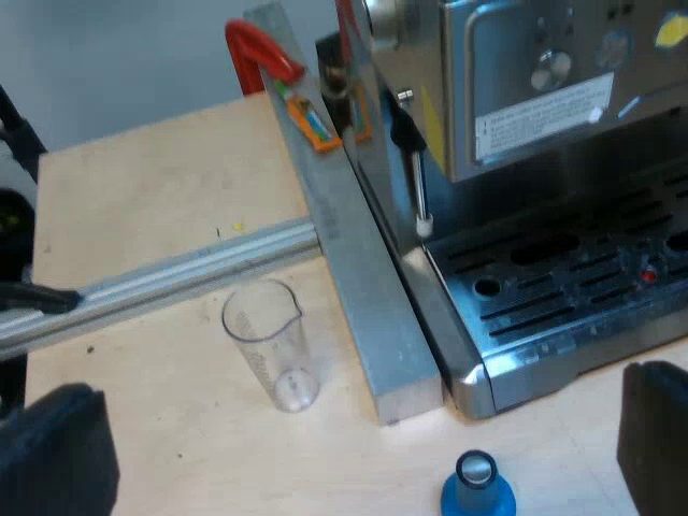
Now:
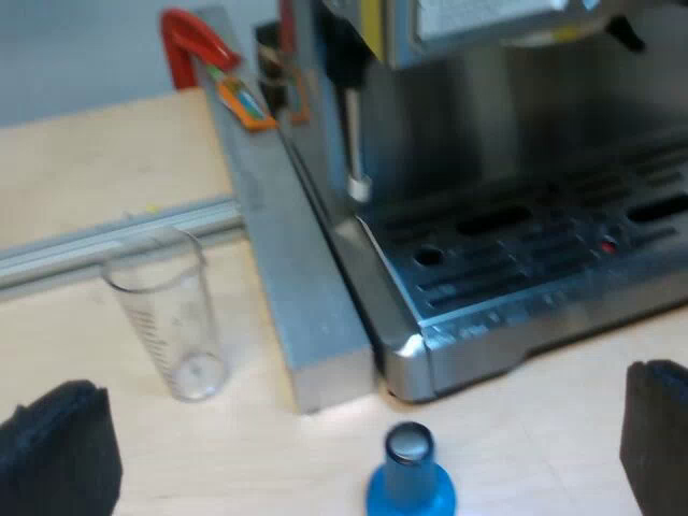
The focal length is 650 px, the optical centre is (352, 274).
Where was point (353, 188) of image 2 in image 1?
[419, 227]
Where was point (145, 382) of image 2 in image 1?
[250, 393]
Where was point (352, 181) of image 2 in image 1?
[418, 221]
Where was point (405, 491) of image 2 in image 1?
[474, 504]
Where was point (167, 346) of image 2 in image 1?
[272, 378]
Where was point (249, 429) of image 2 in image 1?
[340, 437]
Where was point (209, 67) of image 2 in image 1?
[277, 83]
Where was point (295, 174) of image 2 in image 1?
[364, 201]
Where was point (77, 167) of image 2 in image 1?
[166, 182]
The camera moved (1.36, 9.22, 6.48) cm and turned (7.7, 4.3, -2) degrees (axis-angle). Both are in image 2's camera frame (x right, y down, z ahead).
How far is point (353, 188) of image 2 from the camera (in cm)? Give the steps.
In image 1: (419, 227)
Lens distortion: small
With the camera's turn undone = (419, 227) rotated by (-7.7, -4.3, 2) degrees = (370, 316)
Parallax in y = 316 - 188 = 128 px
Pixels from centre = 316 - 274 = 42 px
Depth = (focal length × move down - pixels from centre × move ahead) / parallax = (650 × 9.22 - 42 × 6.48) / 128 = (5993 - 272.16) / 128 = 5720.84 / 128 = 44.7 cm
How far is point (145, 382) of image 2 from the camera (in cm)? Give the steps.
In image 1: (250, 393)
Lens distortion: small
With the camera's turn undone = (250, 393) rotated by (-7.7, -4.3, 2) degrees = (189, 484)
Parallax in y = 484 - 382 = 102 px
Pixels from centre = 484 - 274 = 210 px
Depth = (focal length × move down - pixels from centre × move ahead) / parallax = (650 × 9.22 - 210 × 6.48) / 102 = (5993 - 1360.8) / 102 = 4632.2 / 102 = 45.4 cm
